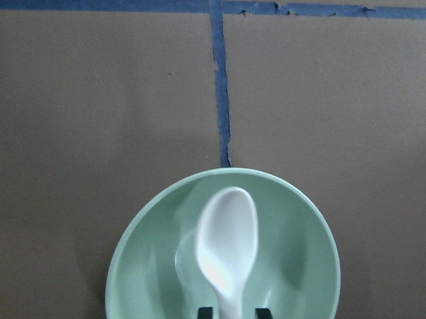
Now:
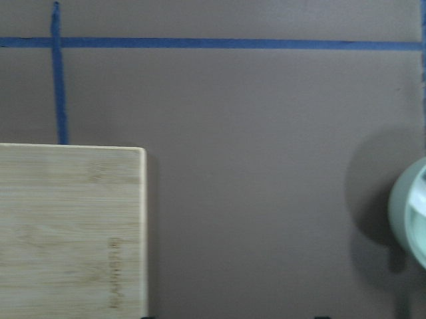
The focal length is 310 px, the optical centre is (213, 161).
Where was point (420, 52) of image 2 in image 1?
[206, 16]
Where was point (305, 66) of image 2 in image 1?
out of view
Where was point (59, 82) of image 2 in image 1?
out of view
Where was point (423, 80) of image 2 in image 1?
[213, 59]
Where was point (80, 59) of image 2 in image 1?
out of view
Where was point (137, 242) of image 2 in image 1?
out of view
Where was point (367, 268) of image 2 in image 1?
out of view
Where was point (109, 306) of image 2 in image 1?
out of view
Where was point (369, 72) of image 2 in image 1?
[115, 44]
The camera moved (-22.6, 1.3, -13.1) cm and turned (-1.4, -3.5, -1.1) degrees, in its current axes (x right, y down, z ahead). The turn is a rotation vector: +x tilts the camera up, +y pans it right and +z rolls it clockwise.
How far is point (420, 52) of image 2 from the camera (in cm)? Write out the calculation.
Match in image 1: (206, 16)
Lens distortion: small
With the camera's turn undone = (206, 16) rotated by (1.4, 3.5, 1.1) degrees = (228, 7)
Shift in x = 228 − 420 = -192 px
Pixels from centre = 228 − 213 = 15 px
Depth = (focal length × move right − pixels from centre × move ahead) / shift = (310 × (-22.6) − 15 × (-13.1)) / (-192) = (-7006 − (-196.5)) / (-192) = -6809.5 / (-192) = 35.5 cm
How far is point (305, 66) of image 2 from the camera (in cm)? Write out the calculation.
Match in image 1: out of view, so can't triangulate
Depth by eye ≈ 33.4 cm
